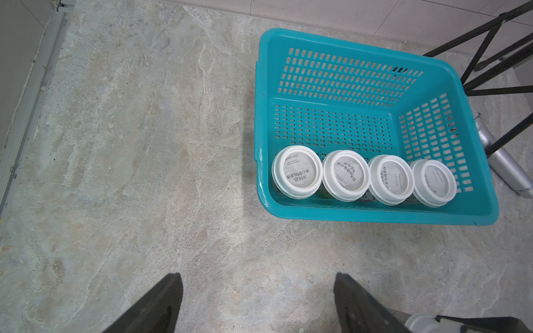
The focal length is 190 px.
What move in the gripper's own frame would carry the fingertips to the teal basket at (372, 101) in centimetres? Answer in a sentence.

In gripper coordinates, the offset from the fingertips to the teal basket is 22.9 centimetres to the right, 4.1 centimetres up and 33.5 centimetres forward.

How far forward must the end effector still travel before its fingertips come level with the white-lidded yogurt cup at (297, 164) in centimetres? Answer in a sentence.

The remaining forward travel before the fingers are even with the white-lidded yogurt cup at (297, 164) is 17.9 centimetres.

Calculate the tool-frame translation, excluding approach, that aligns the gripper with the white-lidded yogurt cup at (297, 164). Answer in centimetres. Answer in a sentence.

The sideways and vertical offset from the gripper's axis to the white-lidded yogurt cup at (297, 164) is 5.3 centimetres to the right and 2.1 centimetres down.

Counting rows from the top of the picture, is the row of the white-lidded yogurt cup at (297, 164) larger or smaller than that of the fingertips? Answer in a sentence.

The row number is smaller for the white-lidded yogurt cup at (297, 164).

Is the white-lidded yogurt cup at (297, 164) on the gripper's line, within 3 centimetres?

No.

